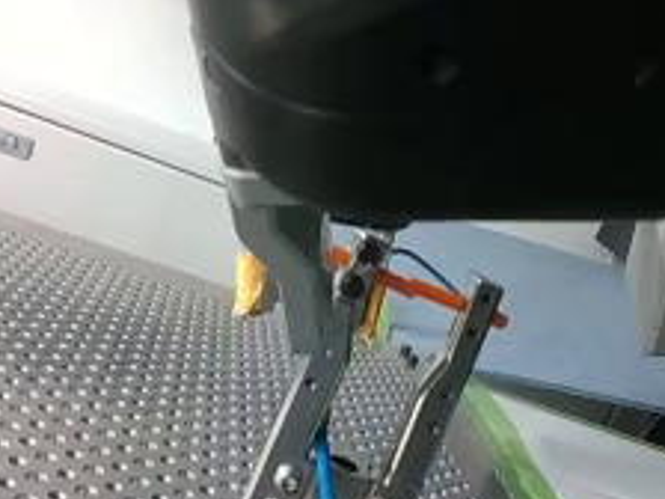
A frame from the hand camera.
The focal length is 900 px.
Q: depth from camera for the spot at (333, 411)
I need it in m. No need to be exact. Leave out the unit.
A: 0.60
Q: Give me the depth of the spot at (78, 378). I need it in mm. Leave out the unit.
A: 499
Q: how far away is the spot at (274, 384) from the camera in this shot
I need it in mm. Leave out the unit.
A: 605
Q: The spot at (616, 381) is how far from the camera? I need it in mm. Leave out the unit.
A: 925
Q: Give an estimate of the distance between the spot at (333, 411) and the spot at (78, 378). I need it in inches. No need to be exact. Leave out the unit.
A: 7
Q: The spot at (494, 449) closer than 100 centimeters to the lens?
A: Yep.
